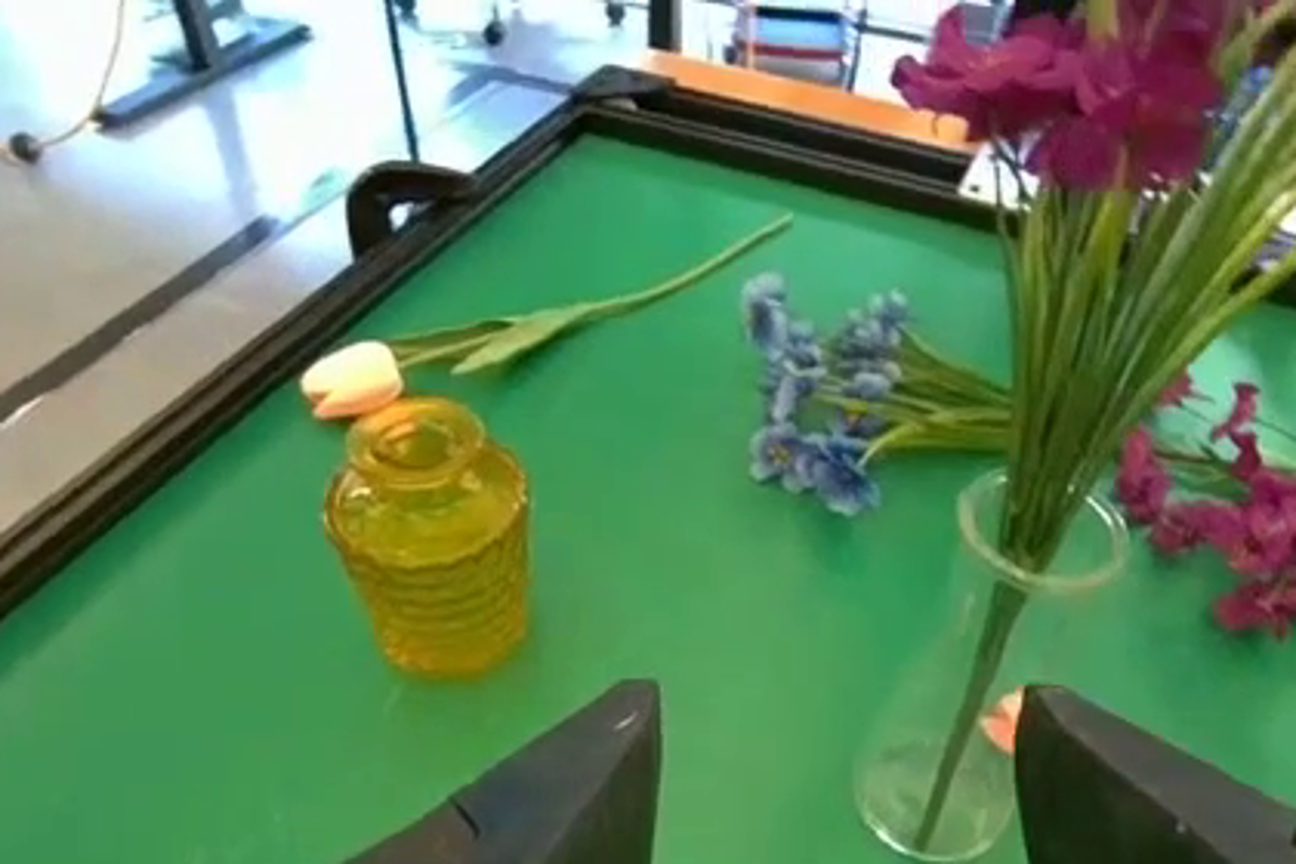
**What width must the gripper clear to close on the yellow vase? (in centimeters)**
6.7 cm.

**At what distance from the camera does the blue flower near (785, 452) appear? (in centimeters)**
48.1 cm.

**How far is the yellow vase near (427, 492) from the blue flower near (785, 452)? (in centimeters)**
19.2 cm.

